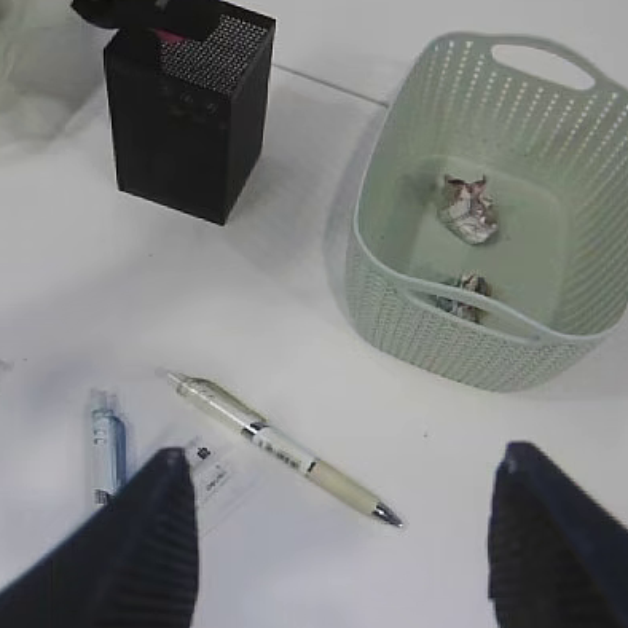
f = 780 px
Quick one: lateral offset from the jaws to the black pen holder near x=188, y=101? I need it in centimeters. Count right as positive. -7.4
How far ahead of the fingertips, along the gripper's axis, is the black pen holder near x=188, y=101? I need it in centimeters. 32.6
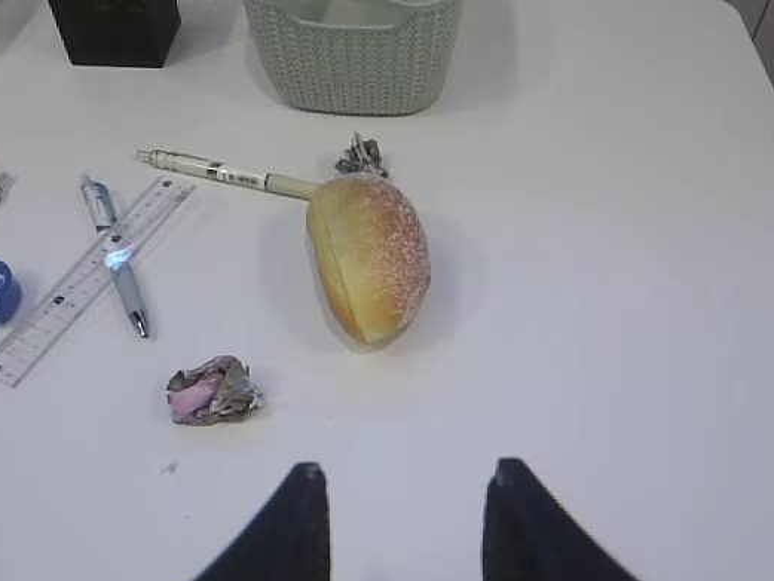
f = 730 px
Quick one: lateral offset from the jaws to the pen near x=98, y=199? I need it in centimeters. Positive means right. -18.6
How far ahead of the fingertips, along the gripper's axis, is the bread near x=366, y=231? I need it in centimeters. 26.7
